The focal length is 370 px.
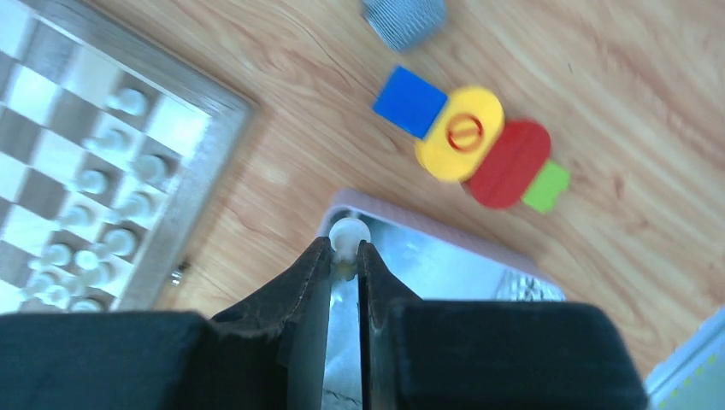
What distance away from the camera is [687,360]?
32.0cm

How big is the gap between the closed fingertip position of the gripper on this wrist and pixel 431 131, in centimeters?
12.0

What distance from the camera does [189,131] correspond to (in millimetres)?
244

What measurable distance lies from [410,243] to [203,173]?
0.522ft

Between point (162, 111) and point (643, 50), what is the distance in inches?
13.08

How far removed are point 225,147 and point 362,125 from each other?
0.097 meters

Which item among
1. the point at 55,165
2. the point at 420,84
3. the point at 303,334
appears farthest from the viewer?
the point at 55,165

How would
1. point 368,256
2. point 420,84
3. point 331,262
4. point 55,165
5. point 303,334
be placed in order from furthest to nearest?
point 55,165
point 420,84
point 331,262
point 368,256
point 303,334

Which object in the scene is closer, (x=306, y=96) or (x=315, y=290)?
(x=315, y=290)

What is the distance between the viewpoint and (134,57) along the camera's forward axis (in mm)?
234

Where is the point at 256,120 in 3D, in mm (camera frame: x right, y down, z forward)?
(-73, -59, 259)

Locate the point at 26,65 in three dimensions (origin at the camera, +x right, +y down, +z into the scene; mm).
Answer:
(-215, -89, 235)

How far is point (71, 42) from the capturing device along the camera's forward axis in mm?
232

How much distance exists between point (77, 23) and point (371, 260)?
251 millimetres

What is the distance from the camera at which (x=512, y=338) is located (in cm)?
3.2

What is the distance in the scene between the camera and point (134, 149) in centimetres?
24.7

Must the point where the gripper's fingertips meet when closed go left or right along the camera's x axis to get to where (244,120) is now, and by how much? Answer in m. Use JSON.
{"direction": "left", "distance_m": 0.070}

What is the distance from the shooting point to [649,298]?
0.296m

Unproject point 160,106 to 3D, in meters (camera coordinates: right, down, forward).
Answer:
(-0.131, -0.064, 0.241)

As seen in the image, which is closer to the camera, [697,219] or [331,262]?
[331,262]

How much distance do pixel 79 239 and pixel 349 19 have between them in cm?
24.8

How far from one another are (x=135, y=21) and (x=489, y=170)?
0.862 feet

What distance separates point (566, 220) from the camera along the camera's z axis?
11.09 inches

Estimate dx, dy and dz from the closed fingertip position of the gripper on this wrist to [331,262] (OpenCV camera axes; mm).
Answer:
(-5, 6, -2)

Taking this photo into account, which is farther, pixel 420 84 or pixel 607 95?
pixel 607 95

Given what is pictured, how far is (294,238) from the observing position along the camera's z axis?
28.7cm

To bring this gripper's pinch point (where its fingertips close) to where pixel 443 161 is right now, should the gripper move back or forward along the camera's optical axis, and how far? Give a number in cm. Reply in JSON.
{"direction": "forward", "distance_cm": 9.1}
